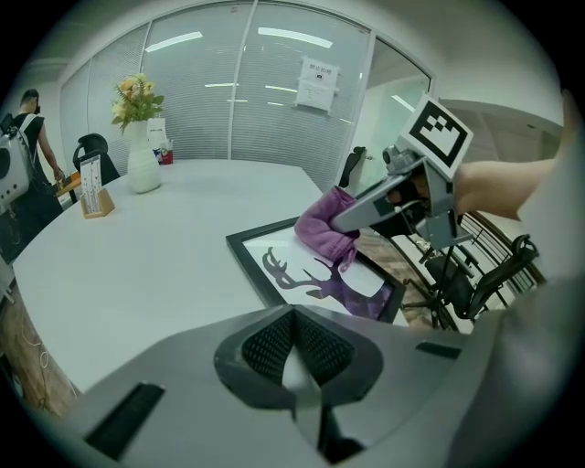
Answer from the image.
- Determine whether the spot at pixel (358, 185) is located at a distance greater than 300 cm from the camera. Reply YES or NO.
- NO.
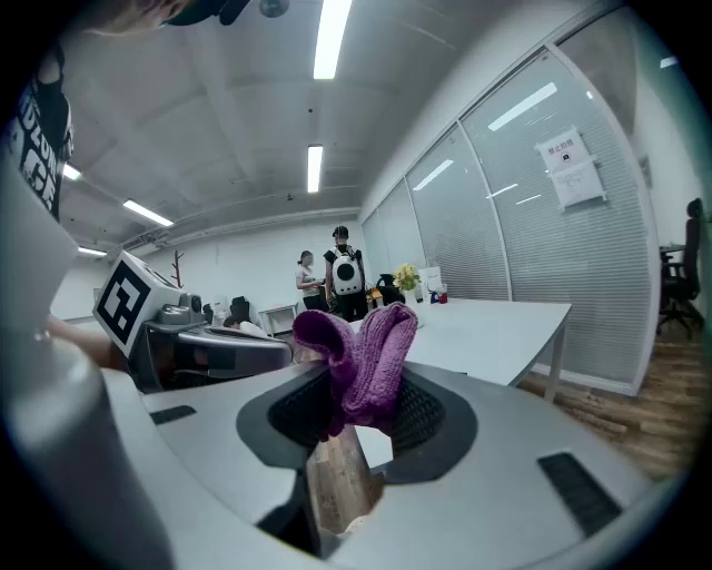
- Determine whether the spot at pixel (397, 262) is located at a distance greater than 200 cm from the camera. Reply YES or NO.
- YES.
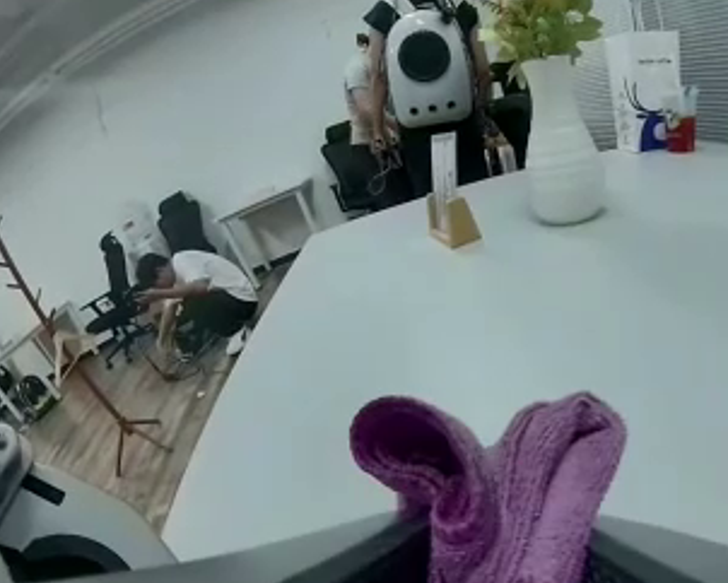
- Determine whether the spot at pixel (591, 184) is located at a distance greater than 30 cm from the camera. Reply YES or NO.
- YES.
